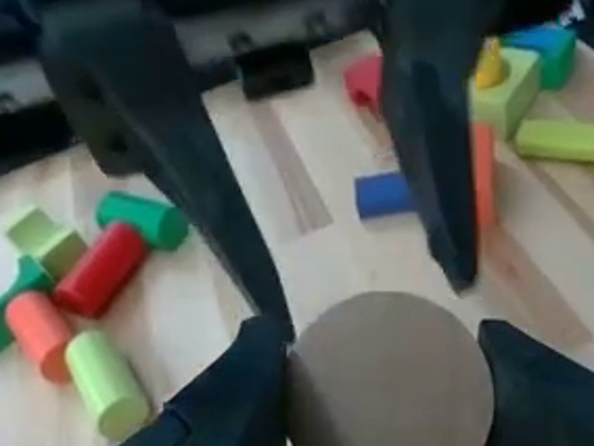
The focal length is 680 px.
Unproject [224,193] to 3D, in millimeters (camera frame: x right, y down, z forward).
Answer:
(-15, -6, 144)

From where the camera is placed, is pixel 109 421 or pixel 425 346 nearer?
pixel 425 346

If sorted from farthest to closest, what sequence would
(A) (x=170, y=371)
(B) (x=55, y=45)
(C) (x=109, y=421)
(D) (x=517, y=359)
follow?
(A) (x=170, y=371)
(C) (x=109, y=421)
(B) (x=55, y=45)
(D) (x=517, y=359)

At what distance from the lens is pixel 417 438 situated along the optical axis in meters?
0.091

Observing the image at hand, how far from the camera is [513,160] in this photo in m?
0.437

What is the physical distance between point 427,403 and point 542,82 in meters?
0.431

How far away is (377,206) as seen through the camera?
426 mm

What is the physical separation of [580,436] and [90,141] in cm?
13.5

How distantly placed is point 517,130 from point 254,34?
32.3 centimetres

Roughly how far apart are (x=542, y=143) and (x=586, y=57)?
114 mm

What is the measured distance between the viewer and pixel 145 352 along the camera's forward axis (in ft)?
1.334

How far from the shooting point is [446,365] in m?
0.093

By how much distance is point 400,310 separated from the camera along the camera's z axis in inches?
3.81

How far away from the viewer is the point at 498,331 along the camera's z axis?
9.9 cm

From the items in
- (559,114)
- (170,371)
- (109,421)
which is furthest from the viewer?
(559,114)

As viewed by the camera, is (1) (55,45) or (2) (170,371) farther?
(2) (170,371)

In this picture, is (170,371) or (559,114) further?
(559,114)

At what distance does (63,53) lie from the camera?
143mm

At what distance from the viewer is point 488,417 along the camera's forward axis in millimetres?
91

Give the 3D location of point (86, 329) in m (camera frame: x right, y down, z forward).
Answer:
(-0.132, 0.067, 0.429)

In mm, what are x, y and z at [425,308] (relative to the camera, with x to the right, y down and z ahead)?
(19, 12, 97)

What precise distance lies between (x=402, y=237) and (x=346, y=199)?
5.4cm
